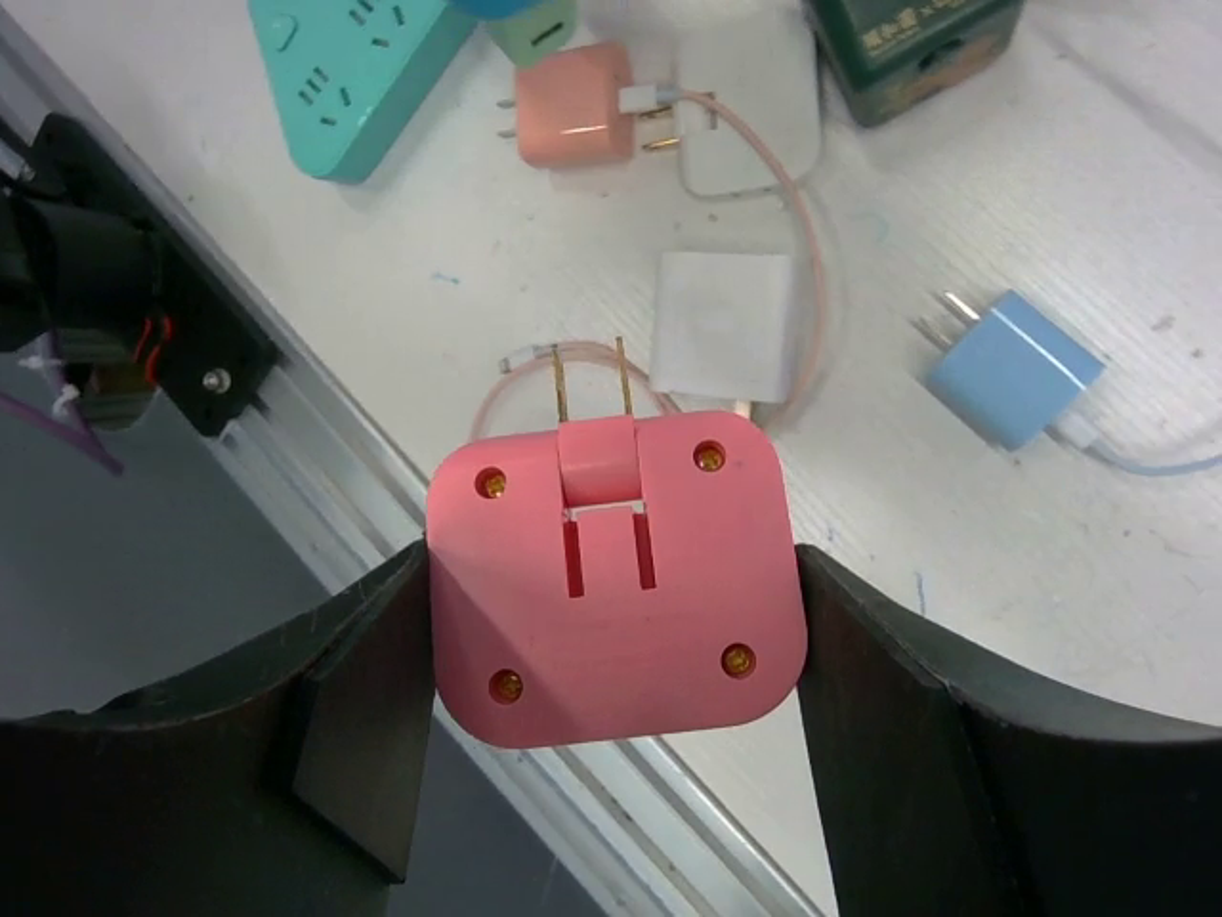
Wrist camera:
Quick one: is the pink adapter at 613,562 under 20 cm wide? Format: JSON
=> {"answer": true}
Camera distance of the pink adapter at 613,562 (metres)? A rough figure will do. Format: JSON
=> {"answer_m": 0.13}
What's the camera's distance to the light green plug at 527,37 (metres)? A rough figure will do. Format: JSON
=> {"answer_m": 0.27}
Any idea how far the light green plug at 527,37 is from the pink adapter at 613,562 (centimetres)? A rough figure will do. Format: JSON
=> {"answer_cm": 22}
